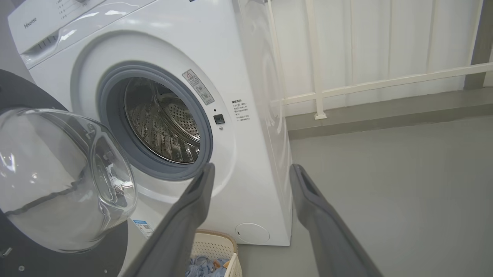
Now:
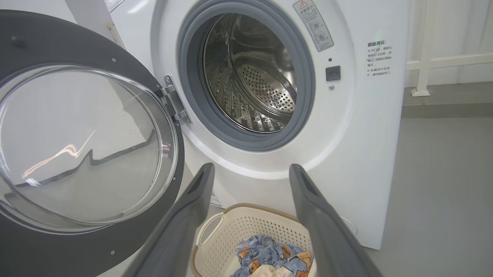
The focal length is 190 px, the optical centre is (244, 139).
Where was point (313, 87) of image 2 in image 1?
[209, 128]
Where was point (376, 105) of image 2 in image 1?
[248, 140]
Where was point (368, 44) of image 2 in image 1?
[232, 102]
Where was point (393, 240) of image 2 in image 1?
[299, 237]
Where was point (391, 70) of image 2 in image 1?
[249, 117]
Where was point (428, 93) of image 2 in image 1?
[325, 116]
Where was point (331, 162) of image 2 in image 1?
[233, 182]
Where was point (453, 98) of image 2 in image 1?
[342, 118]
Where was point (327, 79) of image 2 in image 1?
[216, 123]
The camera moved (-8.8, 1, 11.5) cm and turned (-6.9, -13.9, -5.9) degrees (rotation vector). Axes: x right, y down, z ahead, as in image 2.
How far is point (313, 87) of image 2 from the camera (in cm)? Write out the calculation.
Same point in image 1: (209, 128)
Lens distortion: small
Without the rotation = (209, 128) rotated by (6.9, 13.9, 5.9) degrees = (258, 104)
Shift in x = 258 − 313 = -55 px
Pixels from centre = 258 − 244 = 14 px
Depth = (focal length × move right − pixels from centre × move ahead) ÷ shift = (190 × (-8.8) − 14 × 11.5) ÷ (-55) = (-1672 − 161) ÷ (-55) = -1833 ÷ (-55) = 33.3 cm
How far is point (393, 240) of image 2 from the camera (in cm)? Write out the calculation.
Same point in image 1: (299, 237)
Lens distortion: too large to triangulate
Depth ≈ 46.4 cm
